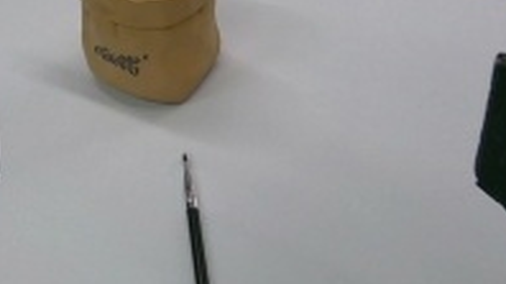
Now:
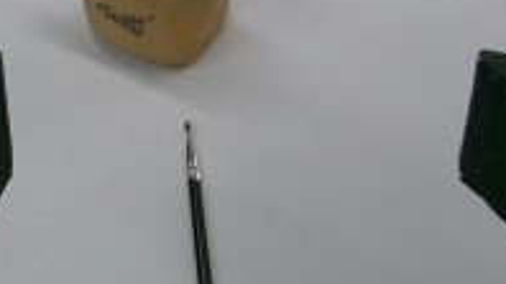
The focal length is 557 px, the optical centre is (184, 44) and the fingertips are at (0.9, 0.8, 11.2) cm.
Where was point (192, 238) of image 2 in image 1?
[191, 263]
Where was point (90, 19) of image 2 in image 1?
[89, 62]
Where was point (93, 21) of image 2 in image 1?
[92, 64]
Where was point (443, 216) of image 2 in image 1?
[452, 237]
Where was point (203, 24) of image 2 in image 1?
[195, 61]
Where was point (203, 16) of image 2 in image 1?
[194, 53]
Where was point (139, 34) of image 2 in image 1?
[135, 73]
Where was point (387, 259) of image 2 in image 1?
[392, 278]
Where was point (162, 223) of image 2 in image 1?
[162, 252]
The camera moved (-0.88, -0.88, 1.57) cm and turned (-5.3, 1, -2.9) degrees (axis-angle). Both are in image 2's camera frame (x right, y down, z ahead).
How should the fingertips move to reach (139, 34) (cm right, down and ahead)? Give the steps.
Match in image 1: (135, 73)
Lens distortion: small
With the camera's turn undone = (135, 73) rotated by (5.3, -1, 2.9) degrees = (125, 19)
Disparity in y = 19 - 34 = -15 px
Pixels from centre = 19 - 44 = -25 px
Depth = (focal length * move down - pixels from centre * move ahead) / disparity = (557 * (-0.88) - (-25) * 1.57) / (-15) = (-490.16 - (-39.25)) / (-15) = -450.91 / (-15) = 30.1 cm
Right of the camera = (x - centre x) * depth / focal length = (139 - 184) * 30.1 / 557 = -2.4 cm
Down from the camera = (y - centre y) * depth / focal length = (34 - 44) * 30.1 / 557 = -0.5 cm
Offset = (right, down, depth) - fingertips = (-2.4, -0.5, 30.1) - (0.9, 0.8, 11.2) = (-3.3, -1.3, 18.9) cm
Would closing now pinch that exact spot? no
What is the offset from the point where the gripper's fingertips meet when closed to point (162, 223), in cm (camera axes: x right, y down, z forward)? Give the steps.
Match in image 1: (162, 252)
Lens distortion: small
With the camera's turn undone = (162, 252) rotated by (5.3, -1, 2.9) degrees = (144, 194)
Disparity in y = 194 - 223 = -29 px
Pixels from centre = 194 - 44 = 150 px
Depth = (focal length * move down - pixels from centre * move ahead) / disparity = (557 * (-0.88) - 150 * 1.57) / (-29) = (-490.16 - 235.5) / (-29) = -725.66 / (-29) = 25.0 cm
Right of the camera = (x - centre x) * depth / focal length = (162 - 184) * 25.0 / 557 = -1.0 cm
Down from the camera = (y - centre y) * depth / focal length = (223 - 44) * 25.0 / 557 = 8.0 cm
Offset = (right, down, depth) - fingertips = (-1.0, 8.0, 25.0) - (0.9, 0.8, 11.2) = (-1.9, 7.2, 13.8) cm
Would closing now pinch that exact spot? no
